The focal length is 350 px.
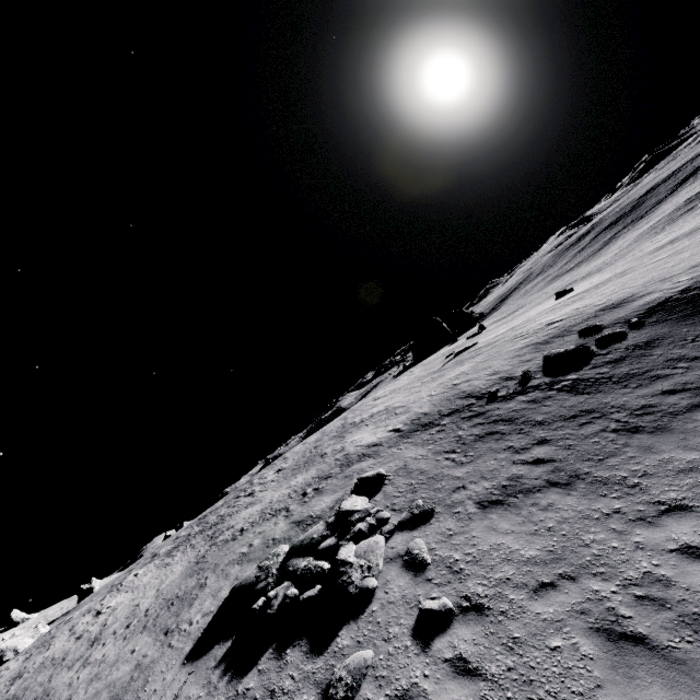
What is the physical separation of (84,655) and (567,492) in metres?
17.7

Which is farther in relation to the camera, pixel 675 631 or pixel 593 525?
pixel 593 525

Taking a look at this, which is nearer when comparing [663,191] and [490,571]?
[490,571]

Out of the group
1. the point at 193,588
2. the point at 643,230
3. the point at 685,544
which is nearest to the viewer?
the point at 685,544

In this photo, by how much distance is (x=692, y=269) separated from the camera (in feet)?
57.3

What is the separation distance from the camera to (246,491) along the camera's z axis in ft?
90.2

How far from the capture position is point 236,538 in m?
16.4

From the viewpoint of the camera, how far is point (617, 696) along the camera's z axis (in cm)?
448

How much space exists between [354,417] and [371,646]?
82.4 feet

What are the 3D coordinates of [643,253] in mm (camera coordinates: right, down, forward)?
(28869, -9515, 34406)

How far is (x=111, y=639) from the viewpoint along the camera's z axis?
13.3 meters

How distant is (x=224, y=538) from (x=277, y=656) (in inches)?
462

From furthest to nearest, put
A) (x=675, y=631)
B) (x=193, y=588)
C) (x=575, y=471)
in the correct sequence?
(x=193, y=588), (x=575, y=471), (x=675, y=631)

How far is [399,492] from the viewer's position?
11867 millimetres

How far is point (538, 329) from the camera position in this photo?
72.9 feet

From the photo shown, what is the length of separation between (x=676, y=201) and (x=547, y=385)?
61.5m

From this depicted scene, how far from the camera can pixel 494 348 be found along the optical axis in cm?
2452

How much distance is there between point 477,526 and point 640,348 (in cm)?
992

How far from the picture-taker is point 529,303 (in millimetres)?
62312

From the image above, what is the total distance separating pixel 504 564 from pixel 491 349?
1963 centimetres

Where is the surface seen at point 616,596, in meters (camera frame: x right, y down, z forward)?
(4.28, 3.96, 5.62)

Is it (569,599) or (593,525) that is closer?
(569,599)

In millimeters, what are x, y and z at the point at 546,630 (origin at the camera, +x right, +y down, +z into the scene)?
(3147, 4496, 5609)
